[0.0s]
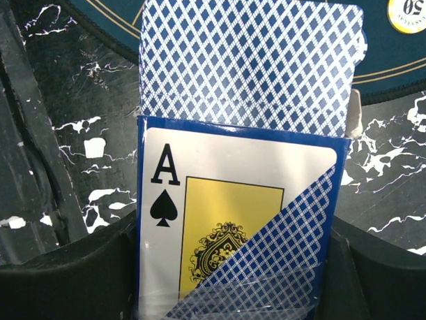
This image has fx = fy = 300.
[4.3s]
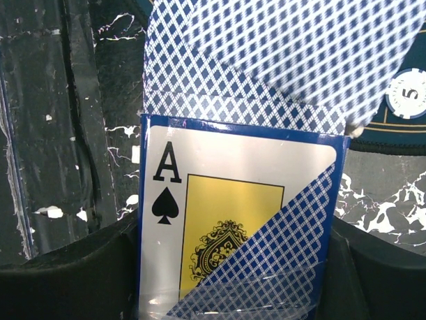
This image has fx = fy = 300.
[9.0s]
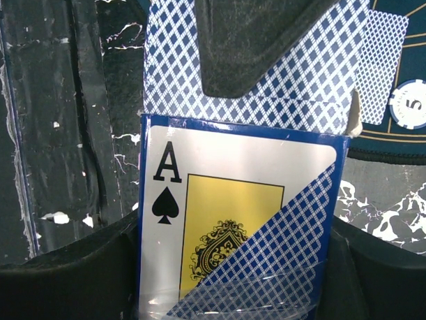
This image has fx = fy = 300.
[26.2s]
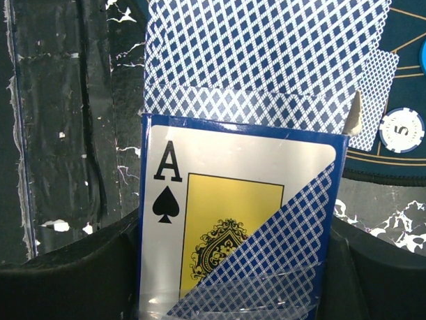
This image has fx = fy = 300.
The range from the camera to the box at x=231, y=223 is 3.8 in.
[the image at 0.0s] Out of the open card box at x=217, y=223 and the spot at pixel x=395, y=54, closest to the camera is the open card box at x=217, y=223.
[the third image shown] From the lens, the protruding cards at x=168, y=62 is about 3.7 in away.
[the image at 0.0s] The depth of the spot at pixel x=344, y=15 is 3.3 in.
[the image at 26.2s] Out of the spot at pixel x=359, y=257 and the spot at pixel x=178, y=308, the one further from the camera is the spot at pixel x=178, y=308.
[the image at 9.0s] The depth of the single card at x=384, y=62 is 9.3 in.
